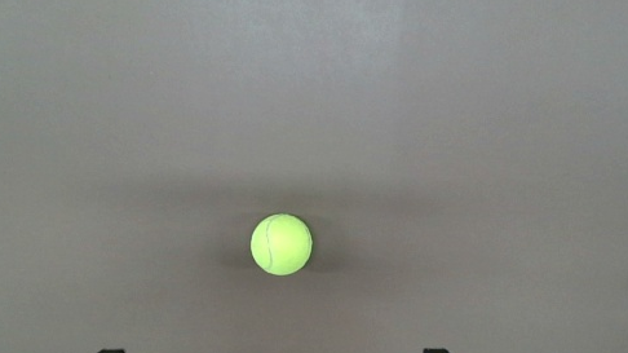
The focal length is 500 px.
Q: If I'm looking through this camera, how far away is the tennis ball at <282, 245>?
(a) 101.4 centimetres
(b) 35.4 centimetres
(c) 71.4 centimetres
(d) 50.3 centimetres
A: d
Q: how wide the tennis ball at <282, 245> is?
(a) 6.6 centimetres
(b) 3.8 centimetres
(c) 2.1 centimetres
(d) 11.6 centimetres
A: a
